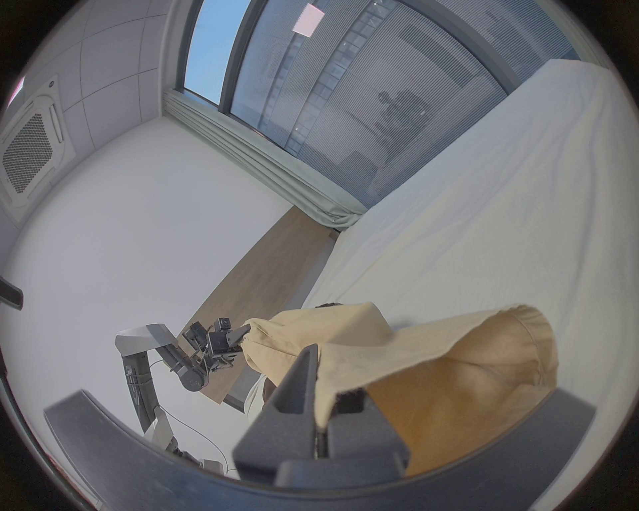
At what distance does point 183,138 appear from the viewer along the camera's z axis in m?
1.251

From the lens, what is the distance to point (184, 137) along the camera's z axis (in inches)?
49.62

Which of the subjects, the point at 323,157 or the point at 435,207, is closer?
the point at 435,207

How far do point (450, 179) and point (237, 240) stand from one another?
3.981 ft

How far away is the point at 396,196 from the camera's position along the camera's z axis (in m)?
0.901

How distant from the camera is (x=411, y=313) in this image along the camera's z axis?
0.334 m

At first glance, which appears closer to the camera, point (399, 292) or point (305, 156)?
point (399, 292)

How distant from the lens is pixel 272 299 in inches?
40.50

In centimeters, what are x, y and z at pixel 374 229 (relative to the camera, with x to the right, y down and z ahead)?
(28.3, -13.9, 86.7)

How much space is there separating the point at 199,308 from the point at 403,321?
1.017 meters

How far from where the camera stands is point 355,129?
3.239 ft

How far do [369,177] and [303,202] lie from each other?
1.750ft

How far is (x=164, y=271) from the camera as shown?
2.782 feet

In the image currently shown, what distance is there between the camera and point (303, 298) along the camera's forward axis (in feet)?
3.653

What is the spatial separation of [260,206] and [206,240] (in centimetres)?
49.1

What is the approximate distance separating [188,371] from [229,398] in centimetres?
67.8

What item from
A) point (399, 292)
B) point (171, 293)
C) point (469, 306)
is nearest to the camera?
point (469, 306)

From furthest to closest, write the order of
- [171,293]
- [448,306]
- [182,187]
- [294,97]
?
[182,187]
[294,97]
[171,293]
[448,306]

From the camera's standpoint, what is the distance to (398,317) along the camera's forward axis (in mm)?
360

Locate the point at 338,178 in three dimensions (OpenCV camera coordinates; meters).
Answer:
(0.154, -0.611, 1.295)

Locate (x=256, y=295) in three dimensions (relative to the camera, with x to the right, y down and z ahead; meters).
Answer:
(-0.382, 0.237, 1.002)

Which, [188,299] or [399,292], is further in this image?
[188,299]

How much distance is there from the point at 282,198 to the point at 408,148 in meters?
1.033
